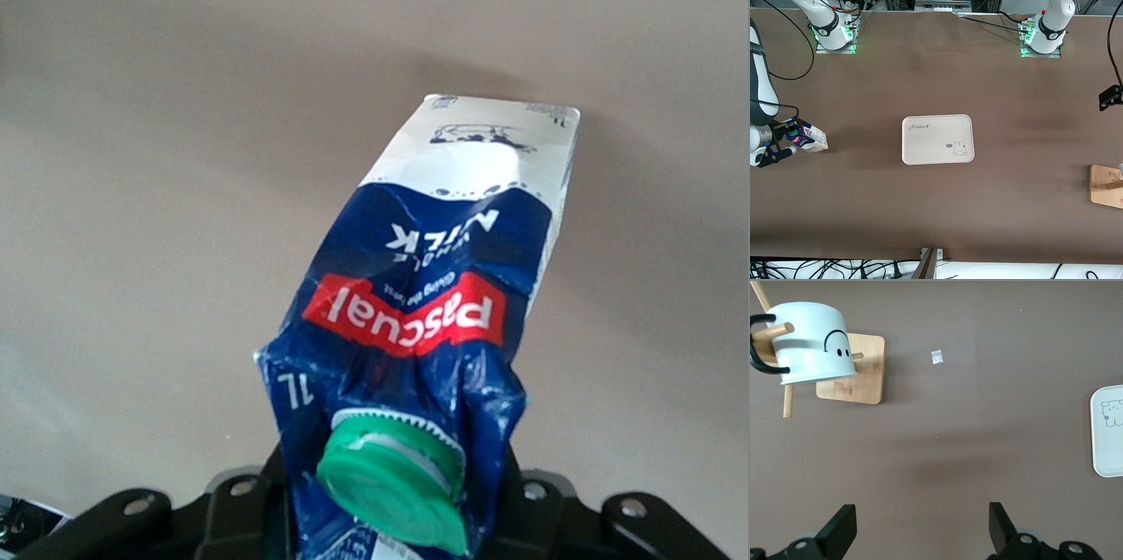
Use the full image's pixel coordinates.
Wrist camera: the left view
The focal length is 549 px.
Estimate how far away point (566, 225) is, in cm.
33.6
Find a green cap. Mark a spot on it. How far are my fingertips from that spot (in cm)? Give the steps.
Where the fingertips would meet: pixel (402, 444), depth ≈ 16.4 cm
Green cap: pixel (393, 463), depth ≈ 10.8 cm
Ahead = object depth - fingertip depth = 10.8 - 16.4 = -5.6 cm
Right of the fingertips ≈ 0.2 cm
Down from the fingertips ≈ -1.7 cm
Distance = sqrt(ahead^2 + right^2 + down^2) = sqrt((-5.6)^2 + 0.2^2 + (-1.7)^2) = 5.9 cm
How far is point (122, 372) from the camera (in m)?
0.531
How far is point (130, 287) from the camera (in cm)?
45.8
